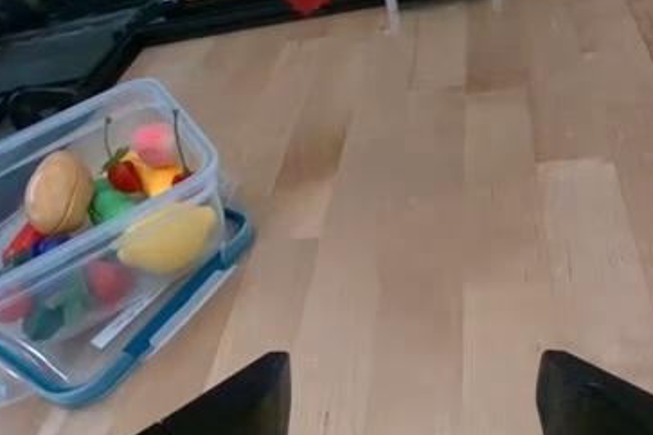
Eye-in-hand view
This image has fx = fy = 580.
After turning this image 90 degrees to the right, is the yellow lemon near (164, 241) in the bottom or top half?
Top
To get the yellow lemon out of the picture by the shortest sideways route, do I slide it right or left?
Left
